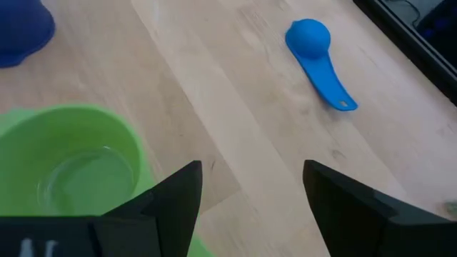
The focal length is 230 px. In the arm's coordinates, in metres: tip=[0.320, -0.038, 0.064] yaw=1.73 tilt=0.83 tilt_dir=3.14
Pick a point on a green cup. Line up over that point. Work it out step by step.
Green cup: pixel (72, 171)
Spot straight below the gripper: (225, 198)
Offset right in the picture ≈ -0.109 m
Offset up in the picture ≈ 0.013 m
Picture right, in the arm's axes = (cos(yaw), sin(yaw)) = (cos(1.73), sin(1.73)) = (-0.159, 0.987)
Picture up, in the arm's axes = (-sin(yaw), cos(yaw)) = (-0.987, -0.159)
Move = offset right * picture right + offset up * picture up = -0.109 * (-0.159, 0.987) + 0.013 * (-0.987, -0.159) = (0.005, -0.110) m
Goal = tip + move = (0.320, -0.038) + (0.005, -0.110) = (0.325, -0.148) m
Length of the move = sqrt(0.005^2 + (-0.110)^2) = 0.110 m
Already lined up (within 0.02 m)? 0.110 >= 0.02, so no
